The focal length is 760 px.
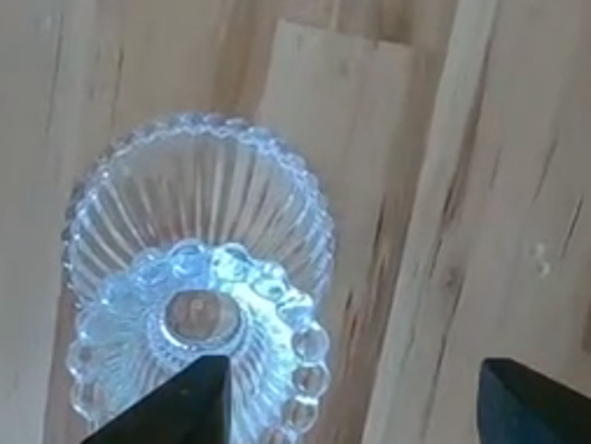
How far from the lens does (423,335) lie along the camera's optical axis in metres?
0.210

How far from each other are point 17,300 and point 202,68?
0.076 metres

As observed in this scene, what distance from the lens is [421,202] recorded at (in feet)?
0.669

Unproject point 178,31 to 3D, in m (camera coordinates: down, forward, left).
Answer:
(-0.047, 0.189, 0.029)

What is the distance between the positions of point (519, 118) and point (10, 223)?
5.32 inches

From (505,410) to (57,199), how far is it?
0.135 meters

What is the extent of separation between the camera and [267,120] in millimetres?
196

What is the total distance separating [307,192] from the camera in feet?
0.651

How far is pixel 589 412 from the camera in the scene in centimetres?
8.4

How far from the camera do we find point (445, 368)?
8.37 inches

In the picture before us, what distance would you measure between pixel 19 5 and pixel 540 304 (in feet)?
0.516

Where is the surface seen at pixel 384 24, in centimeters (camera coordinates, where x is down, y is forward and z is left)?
(-5.0, 19.5, -2.2)

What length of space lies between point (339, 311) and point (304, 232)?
0.025 m

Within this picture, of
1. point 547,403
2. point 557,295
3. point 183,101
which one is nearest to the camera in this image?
point 547,403

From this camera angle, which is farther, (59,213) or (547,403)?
(59,213)

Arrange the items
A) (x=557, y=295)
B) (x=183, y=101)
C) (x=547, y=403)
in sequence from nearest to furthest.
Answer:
(x=547, y=403)
(x=183, y=101)
(x=557, y=295)

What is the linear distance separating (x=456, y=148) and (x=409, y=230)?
2.5cm

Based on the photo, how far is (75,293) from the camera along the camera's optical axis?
0.642 feet

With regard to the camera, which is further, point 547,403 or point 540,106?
point 540,106

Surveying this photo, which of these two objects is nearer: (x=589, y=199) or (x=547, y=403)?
(x=547, y=403)

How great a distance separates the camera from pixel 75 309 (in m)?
0.197

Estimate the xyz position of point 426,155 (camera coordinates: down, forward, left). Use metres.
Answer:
(-0.017, 0.202, -0.034)

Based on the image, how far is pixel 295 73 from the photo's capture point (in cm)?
19.4
